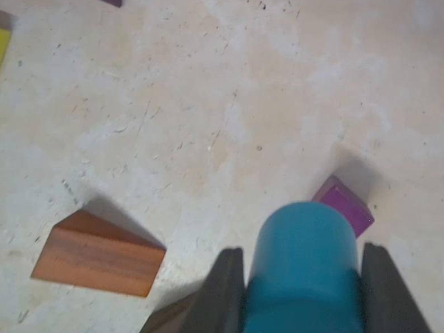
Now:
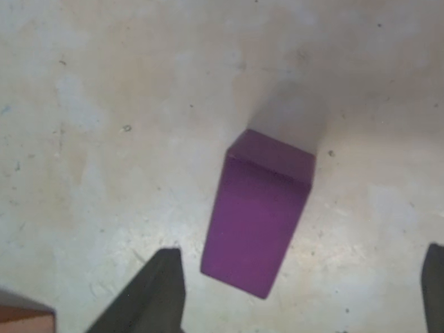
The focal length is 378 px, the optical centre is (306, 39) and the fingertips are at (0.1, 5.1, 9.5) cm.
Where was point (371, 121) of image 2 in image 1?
[404, 196]
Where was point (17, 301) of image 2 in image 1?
[144, 234]
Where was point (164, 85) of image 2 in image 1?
[291, 131]
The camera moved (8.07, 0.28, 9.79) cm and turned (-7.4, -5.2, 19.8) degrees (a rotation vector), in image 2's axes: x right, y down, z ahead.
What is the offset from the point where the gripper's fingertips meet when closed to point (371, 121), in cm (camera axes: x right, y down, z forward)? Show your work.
Match in image 1: (404, 196)
Lens distortion: small
With the camera's turn undone = (404, 196) rotated by (7.4, 5.2, -19.8) degrees = (476, 99)
Disparity in x = 476 - 371 = 105 px
Pixels from centre = 476 - 306 = 170 px
Depth = (focal length * move right - pixels from centre * move ahead) / disparity = (378 * 8.07 - 170 * 9.79) / 105 = (3050.46 - 1664.3) / 105 = 1386.16 / 105 = 13.2 cm
Right of the camera: about 2.3 cm
Down from the camera: about 2.7 cm
From the fingertips = (right, down, depth) - fingertips = (2.3, 2.7, 13.2) - (0.1, 5.1, 9.5) = (2.2, -2.4, 3.7) cm
If I closed now, would that point be between the fingertips? no
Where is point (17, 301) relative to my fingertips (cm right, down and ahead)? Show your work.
Match in image 1: (144, 234)
Lens distortion: small
With the camera's turn undone = (144, 234) rotated by (7.4, 5.2, -19.8) degrees = (251, 206)
Disparity in x = 251 - 17 = 234 px
Pixels from centre = 251 - 306 = -55 px
Depth = (focal length * move right - pixels from centre * move ahead) / disparity = (378 * 8.07 - (-55) * 9.79) / 234 = (3050.46 - (-538.45)) / 234 = 3588.91 / 234 = 15.3 cm
Right of the camera: about -11.7 cm
Down from the camera: about 9.8 cm
From the fingertips = (right, down, depth) - fingertips = (-11.7, 9.8, 15.3) - (0.1, 5.1, 9.5) = (-11.8, 4.7, 5.8) cm
If I closed now, would that point be between the fingertips? no
